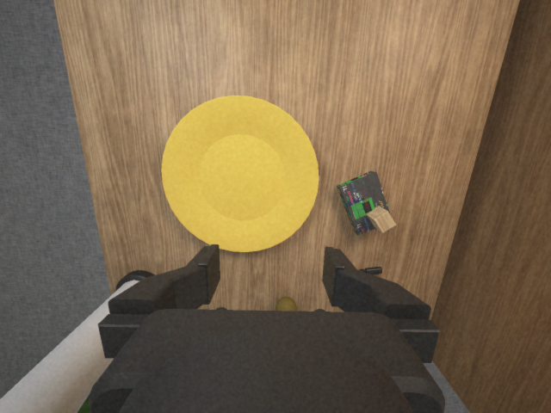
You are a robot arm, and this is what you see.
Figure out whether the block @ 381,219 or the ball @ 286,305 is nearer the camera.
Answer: the block
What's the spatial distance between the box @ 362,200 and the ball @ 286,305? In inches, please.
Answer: around 9.7 in
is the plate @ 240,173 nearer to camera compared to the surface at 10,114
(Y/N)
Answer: Y
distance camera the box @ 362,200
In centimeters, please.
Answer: around 38.2 cm
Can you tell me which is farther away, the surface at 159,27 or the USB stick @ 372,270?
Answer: the USB stick @ 372,270
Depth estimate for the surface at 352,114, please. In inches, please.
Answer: around 14.4 in
